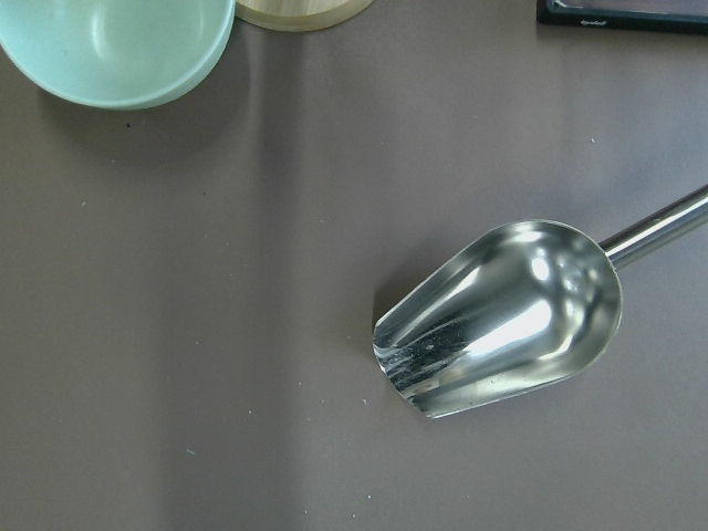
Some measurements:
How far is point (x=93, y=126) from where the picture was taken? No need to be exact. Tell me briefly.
I'd estimate 33 centimetres.
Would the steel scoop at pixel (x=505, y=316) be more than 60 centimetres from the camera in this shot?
No.
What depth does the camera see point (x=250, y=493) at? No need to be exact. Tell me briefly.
Somewhere near 34 centimetres.
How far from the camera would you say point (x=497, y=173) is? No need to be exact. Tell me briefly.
33 centimetres, roughly.
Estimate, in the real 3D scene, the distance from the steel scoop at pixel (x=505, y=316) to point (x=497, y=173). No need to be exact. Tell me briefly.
That's roughly 9 centimetres.
